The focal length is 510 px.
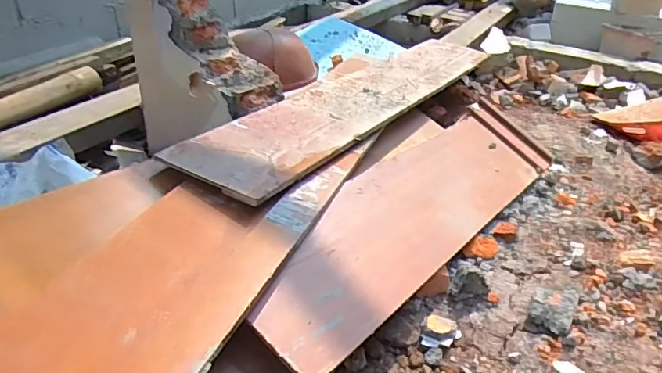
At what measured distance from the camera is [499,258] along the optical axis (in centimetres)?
107.8

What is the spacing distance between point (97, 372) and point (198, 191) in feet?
1.207

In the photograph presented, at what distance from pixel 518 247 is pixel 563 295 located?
184 millimetres

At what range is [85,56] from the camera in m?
1.651

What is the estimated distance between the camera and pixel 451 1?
2.734 m

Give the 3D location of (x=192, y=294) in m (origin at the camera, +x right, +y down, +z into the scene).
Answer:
(-0.187, 0.145, 0.719)

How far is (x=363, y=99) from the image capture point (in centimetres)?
135.3

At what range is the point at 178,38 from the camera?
131.7 centimetres

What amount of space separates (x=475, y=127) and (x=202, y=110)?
0.749 meters

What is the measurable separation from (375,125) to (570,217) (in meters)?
0.511

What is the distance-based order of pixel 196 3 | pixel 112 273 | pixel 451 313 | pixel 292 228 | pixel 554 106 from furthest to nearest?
pixel 554 106, pixel 196 3, pixel 451 313, pixel 292 228, pixel 112 273

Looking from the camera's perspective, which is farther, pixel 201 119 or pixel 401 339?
pixel 201 119

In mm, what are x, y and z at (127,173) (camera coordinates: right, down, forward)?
(-359, -25, 939)

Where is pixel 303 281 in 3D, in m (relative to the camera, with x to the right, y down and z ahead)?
(-0.043, 0.150, 0.823)

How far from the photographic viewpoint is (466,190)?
1206 mm

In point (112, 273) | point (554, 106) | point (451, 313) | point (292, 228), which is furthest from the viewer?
point (554, 106)

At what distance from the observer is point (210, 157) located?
996mm

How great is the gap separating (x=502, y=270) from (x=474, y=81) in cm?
135.7

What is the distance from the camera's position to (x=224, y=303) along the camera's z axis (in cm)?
70.2

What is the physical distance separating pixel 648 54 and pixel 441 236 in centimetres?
188.0

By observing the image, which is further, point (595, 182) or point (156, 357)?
point (595, 182)

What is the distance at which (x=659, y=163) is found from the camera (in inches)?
59.85

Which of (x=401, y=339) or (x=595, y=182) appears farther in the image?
(x=595, y=182)
